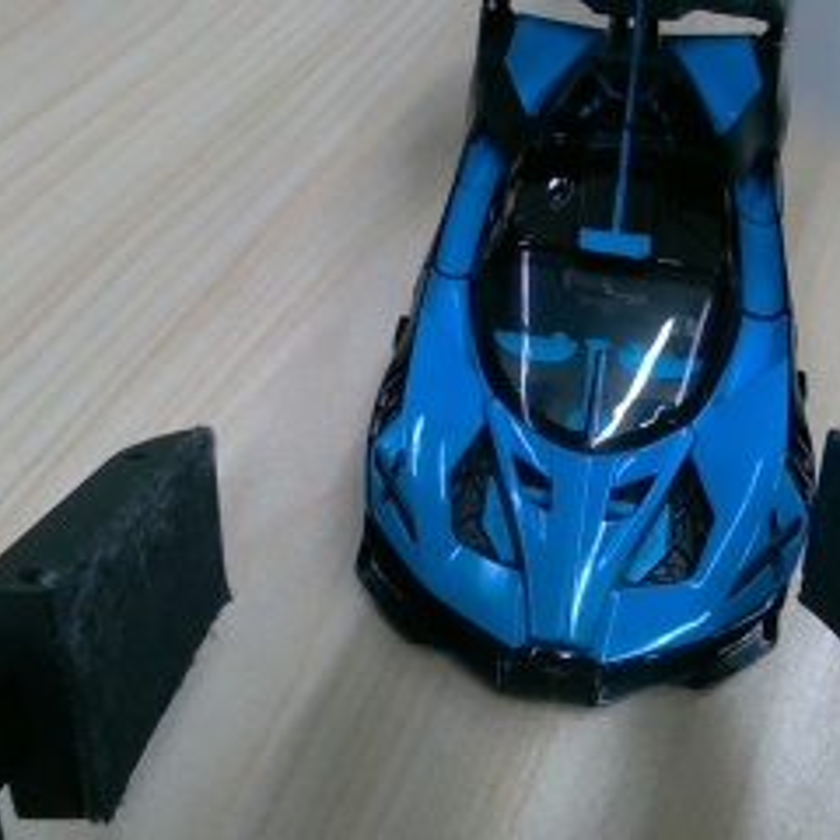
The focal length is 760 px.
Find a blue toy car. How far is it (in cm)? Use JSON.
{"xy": [589, 460], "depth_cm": 11.8}
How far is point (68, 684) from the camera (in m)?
0.063
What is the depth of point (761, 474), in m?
0.107
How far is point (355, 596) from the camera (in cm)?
12.8
